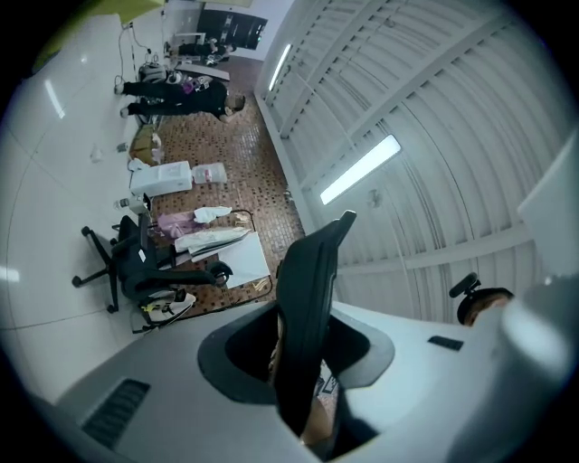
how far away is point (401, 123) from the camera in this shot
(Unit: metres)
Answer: ~1.05m
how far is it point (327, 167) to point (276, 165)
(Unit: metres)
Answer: ~1.01m
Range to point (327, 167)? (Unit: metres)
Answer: ~2.11m
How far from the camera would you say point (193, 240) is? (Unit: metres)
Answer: ~1.10m
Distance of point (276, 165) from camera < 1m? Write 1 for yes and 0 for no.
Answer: 0
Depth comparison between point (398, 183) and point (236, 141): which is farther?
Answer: Point (236, 141)
